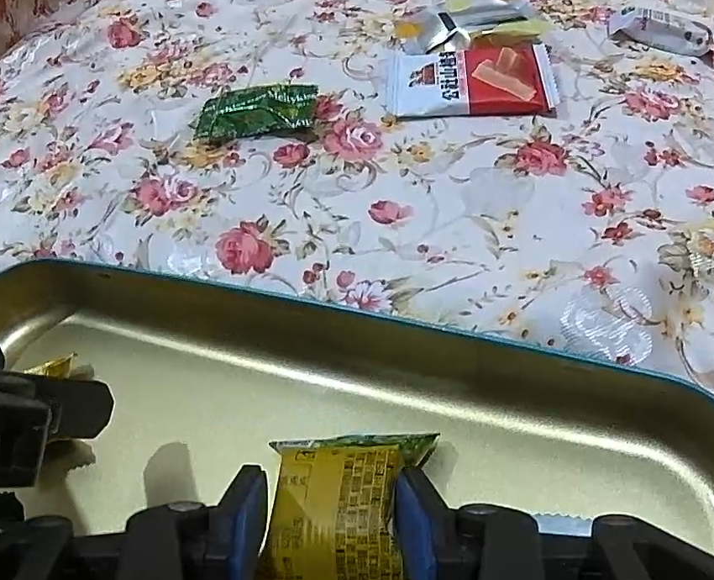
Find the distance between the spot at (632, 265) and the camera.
20.1 cm.
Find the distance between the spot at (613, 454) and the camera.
17.5 cm.
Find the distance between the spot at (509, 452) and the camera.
18.3 cm.
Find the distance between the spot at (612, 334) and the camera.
18.6 cm.
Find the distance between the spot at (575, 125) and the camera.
26.3 cm.
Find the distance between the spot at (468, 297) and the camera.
20.7 cm.
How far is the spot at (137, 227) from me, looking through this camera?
25.3 cm.
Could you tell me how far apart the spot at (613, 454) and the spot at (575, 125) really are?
15.2 cm.
